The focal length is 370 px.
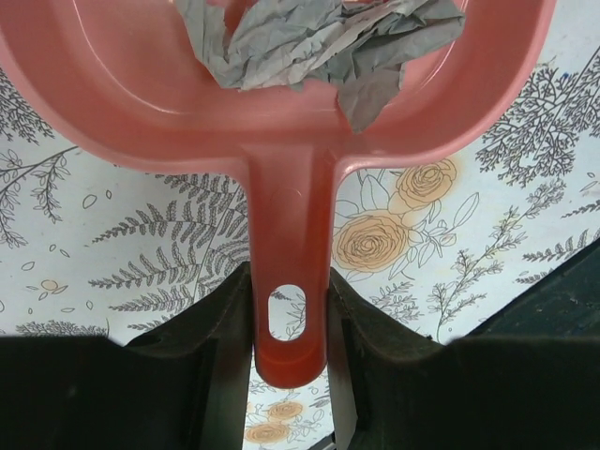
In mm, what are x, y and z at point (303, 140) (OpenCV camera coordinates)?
(3, -27, 113)

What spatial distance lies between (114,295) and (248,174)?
0.407ft

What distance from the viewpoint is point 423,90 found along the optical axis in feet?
0.41

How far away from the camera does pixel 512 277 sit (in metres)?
0.21

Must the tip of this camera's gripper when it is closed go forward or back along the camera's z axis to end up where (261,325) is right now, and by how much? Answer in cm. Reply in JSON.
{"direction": "back", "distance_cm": 2.4}

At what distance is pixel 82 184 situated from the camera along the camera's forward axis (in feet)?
0.48

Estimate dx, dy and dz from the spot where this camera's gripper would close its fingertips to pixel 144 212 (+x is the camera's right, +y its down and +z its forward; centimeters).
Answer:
(-6.2, -2.5, 0.9)

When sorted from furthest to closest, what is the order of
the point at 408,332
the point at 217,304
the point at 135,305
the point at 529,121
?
the point at 135,305 → the point at 529,121 → the point at 217,304 → the point at 408,332

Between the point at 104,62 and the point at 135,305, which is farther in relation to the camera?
the point at 135,305

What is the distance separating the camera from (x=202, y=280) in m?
0.19

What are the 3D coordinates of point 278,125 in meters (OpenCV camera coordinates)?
(-0.005, -0.034, 0.122)

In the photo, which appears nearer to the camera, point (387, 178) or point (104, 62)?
point (104, 62)

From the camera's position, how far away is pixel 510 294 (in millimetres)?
224

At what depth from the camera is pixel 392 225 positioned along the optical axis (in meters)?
0.18

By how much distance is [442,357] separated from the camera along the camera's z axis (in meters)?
0.05

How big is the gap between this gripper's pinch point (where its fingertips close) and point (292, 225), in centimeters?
4.2

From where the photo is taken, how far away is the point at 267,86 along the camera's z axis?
0.393ft

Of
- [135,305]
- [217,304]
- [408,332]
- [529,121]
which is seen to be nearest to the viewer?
[408,332]

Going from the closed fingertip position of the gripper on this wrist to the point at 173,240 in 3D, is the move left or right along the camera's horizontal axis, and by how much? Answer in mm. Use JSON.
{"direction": "left", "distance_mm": 53}

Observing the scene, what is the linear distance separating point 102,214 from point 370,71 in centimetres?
12.2

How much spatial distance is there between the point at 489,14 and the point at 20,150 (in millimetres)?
168

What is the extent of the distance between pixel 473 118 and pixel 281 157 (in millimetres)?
58

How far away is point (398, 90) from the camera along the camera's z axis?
0.370 feet

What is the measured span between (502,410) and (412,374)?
1.8 cm

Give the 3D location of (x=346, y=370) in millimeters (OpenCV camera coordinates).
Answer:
(13, 34, 88)

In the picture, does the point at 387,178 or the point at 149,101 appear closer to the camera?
the point at 149,101

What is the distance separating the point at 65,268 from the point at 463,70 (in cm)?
18.6
